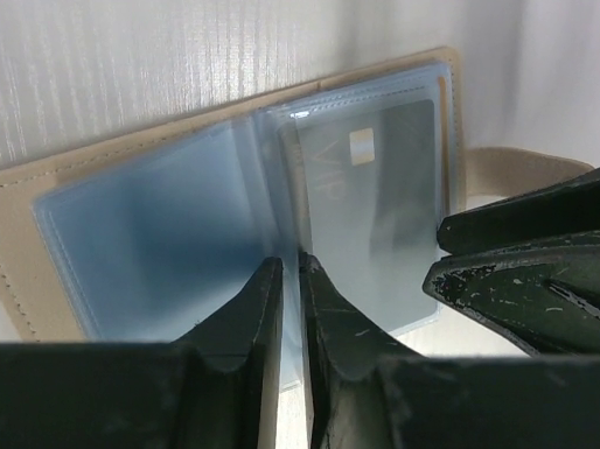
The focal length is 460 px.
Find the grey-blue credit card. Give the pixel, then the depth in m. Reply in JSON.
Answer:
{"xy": [375, 231], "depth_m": 0.162}

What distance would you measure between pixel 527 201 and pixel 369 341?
0.096m

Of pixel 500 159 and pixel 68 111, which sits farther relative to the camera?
pixel 500 159

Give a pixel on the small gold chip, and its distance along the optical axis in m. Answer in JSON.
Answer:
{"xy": [362, 145], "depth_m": 0.148}

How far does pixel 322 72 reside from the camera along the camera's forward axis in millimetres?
141

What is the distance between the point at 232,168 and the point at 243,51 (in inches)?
1.31

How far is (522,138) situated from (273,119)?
122 mm

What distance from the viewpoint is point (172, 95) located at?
4.79 inches

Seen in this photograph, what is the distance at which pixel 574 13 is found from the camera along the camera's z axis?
0.188 metres

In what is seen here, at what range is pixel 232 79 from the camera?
12.8 cm

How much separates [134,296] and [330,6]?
10.4 centimetres

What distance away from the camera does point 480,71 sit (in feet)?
0.566

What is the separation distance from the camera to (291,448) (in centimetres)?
18.8

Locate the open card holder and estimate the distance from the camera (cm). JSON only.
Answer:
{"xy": [7, 231], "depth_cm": 11.3}

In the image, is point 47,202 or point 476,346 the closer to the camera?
point 47,202

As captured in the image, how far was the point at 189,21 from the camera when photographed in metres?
0.118

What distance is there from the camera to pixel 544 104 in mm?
197

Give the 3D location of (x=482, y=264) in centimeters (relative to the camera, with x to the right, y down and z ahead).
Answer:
(5.4, 1.2, 13.6)

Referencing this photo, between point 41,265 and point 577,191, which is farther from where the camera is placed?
point 577,191

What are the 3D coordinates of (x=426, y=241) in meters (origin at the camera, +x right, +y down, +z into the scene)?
(0.048, 0.007, 0.175)
